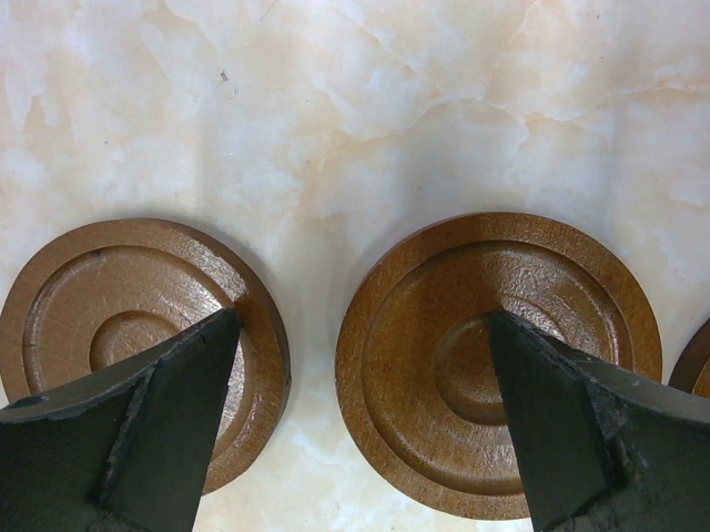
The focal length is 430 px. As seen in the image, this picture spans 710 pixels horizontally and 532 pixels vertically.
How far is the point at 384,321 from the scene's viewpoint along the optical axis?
0.15 m

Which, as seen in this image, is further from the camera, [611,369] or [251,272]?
[251,272]

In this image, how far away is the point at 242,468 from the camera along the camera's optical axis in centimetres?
16.3

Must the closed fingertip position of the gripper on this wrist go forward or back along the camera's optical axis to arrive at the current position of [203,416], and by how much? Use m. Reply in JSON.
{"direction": "back", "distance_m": 0.030}

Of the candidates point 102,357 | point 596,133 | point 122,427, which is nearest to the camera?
point 122,427

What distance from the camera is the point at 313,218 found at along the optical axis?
0.15 meters

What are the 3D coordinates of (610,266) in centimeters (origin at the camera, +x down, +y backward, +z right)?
(0.0, -13.7, 8.0)

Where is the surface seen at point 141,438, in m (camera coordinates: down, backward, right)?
(0.035, -0.087, -0.045)

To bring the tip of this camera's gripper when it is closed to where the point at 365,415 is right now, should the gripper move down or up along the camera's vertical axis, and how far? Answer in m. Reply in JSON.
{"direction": "down", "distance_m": 0.034}

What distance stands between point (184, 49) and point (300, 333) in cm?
10.9

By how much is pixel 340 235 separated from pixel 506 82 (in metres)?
0.08

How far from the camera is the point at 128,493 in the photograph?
0.271ft

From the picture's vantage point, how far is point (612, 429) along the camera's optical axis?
7.5 cm

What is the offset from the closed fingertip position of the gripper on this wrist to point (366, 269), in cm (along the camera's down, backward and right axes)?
(-1.8, -0.7, 0.1)

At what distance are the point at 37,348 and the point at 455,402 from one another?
0.16m

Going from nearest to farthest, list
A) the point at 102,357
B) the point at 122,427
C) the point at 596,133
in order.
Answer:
the point at 122,427 < the point at 596,133 < the point at 102,357

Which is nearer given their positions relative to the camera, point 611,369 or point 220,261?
point 611,369

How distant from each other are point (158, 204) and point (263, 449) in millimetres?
103

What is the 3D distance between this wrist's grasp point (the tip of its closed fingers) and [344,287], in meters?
0.02

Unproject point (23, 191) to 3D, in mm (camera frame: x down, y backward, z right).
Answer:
(-29, -163, -128)

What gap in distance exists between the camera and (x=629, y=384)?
0.08 metres

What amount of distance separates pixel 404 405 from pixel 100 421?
0.336 feet

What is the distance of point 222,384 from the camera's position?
0.14 metres

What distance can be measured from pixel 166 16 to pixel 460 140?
0.11 metres

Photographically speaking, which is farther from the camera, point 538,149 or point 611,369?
point 538,149

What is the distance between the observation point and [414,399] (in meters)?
0.15

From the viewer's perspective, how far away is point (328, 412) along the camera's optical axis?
166mm
